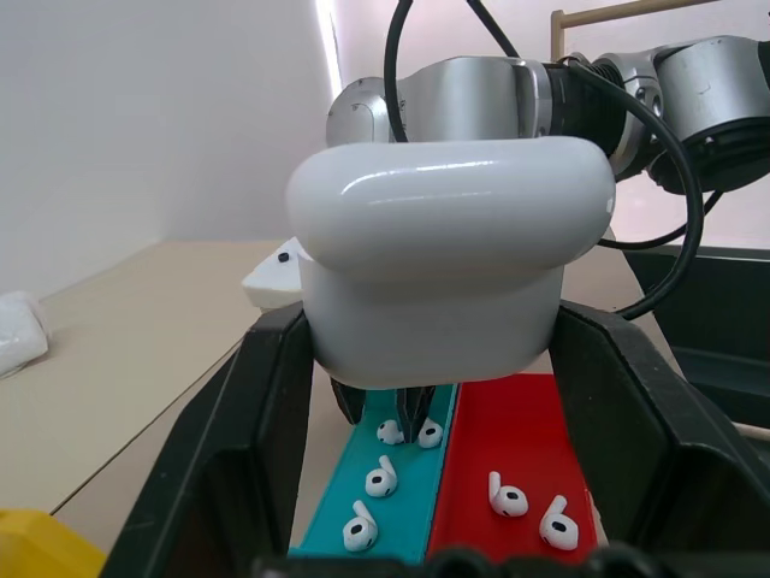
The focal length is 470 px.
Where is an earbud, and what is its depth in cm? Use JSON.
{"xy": [507, 500], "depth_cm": 23.5}
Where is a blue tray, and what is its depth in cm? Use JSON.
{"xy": [402, 514], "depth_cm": 24.0}
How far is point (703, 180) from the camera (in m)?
0.25
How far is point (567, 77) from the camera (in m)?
0.24
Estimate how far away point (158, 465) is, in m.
0.06
